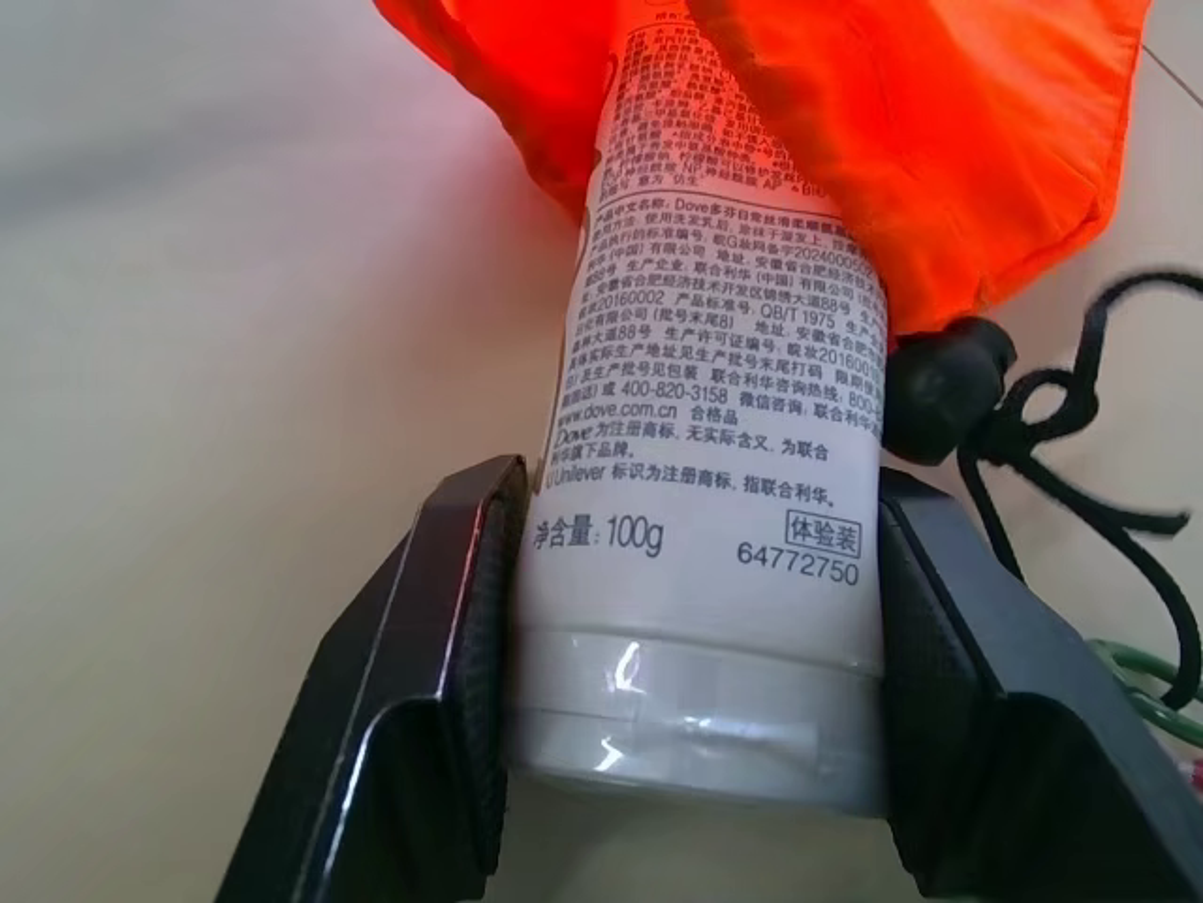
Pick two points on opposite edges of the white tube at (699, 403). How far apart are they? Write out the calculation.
Physical size ≈ 3.6 cm
Opposite edges: (556, 398), (878, 411)
Apparent size = √((878 - 556)² + (411 - 398)²) = 322 px
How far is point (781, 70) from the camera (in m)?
0.085
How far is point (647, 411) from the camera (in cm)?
7.6
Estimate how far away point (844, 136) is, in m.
0.087
